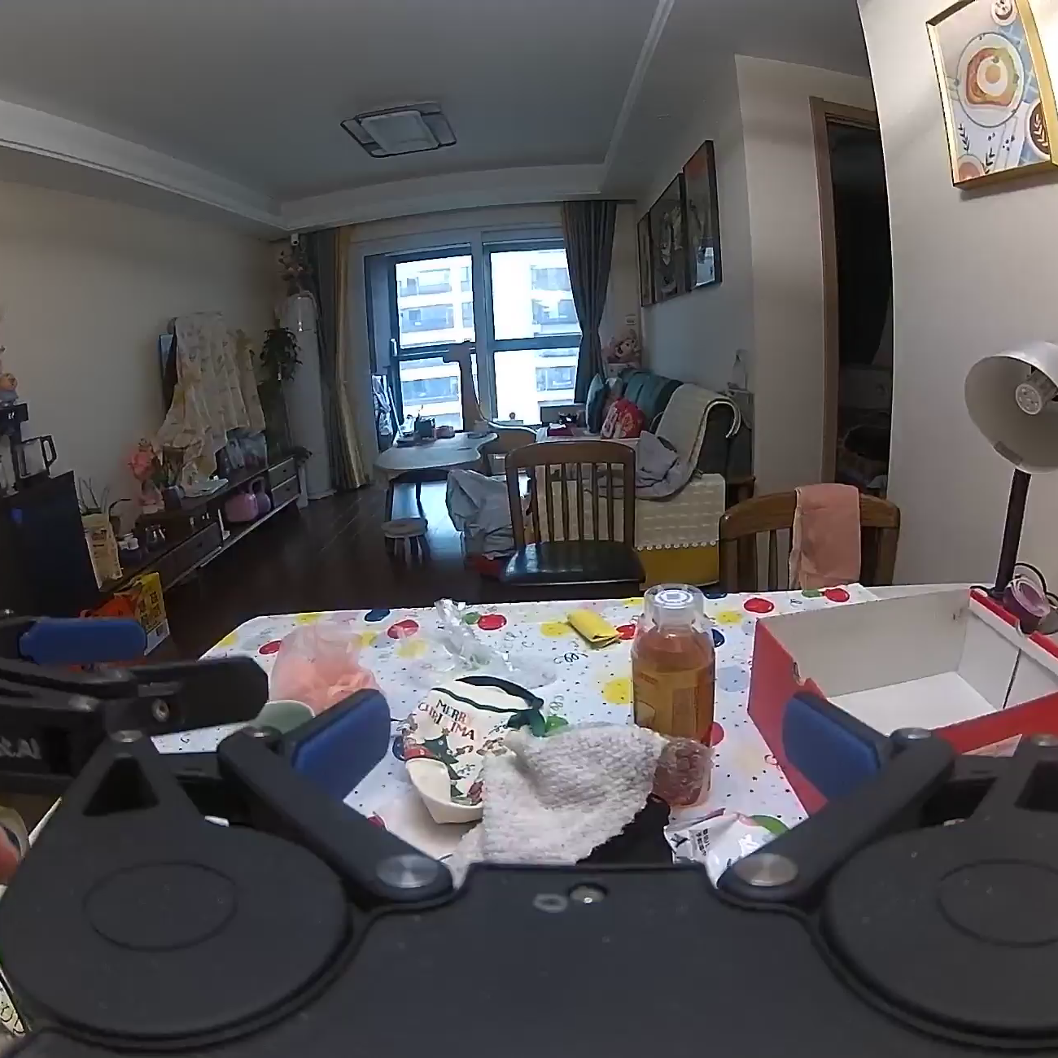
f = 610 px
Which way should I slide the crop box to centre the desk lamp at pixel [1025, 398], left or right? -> Right
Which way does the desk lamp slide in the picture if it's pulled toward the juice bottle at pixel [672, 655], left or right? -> Left
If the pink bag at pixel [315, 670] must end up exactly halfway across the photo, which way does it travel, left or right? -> Right
